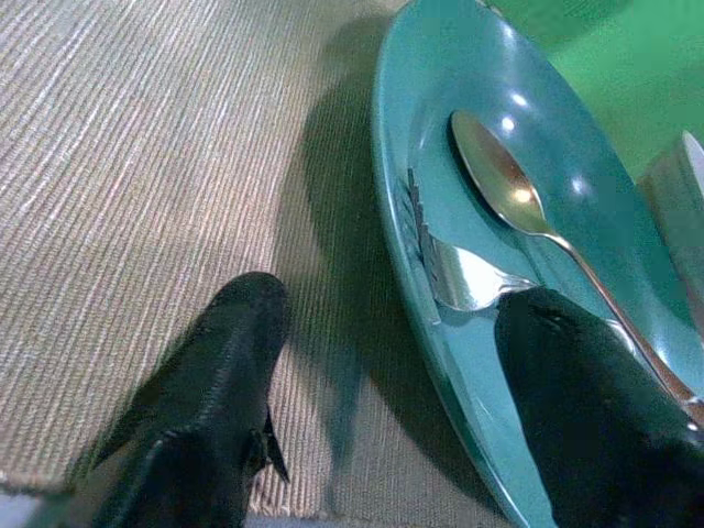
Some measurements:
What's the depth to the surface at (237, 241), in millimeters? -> It's 112 mm away.
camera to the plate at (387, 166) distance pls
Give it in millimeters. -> Close to 112 mm.
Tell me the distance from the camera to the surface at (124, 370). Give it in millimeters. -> I'd say 86 mm.
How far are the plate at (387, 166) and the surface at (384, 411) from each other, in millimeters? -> My estimate is 65 mm.
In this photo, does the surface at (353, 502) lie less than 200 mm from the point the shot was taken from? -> yes
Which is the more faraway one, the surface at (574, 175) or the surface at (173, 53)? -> The more distant is the surface at (574, 175).
